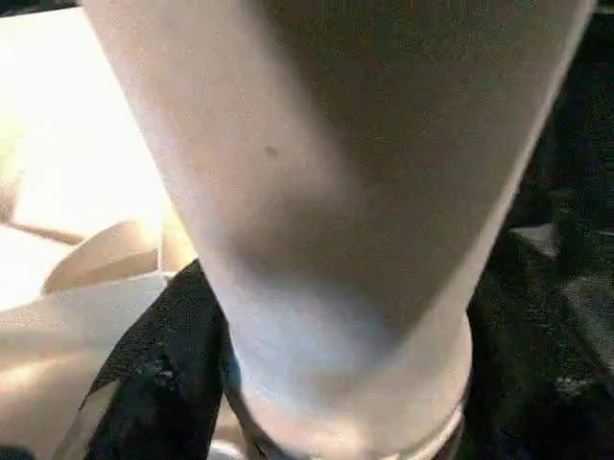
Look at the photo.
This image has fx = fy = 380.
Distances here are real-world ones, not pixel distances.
What is the Euclidean distance between point (425, 62) and point (519, 419)? No need to be exact.
=> 6 cm
Camera-wise, point (425, 62) or point (507, 395), which is closer?
=> Point (425, 62)
Range to point (519, 419)? No need to be exact.
=> 6 cm
Is the gap between the camera and point (409, 51) smaller than 2 cm? Yes or no?
=> No
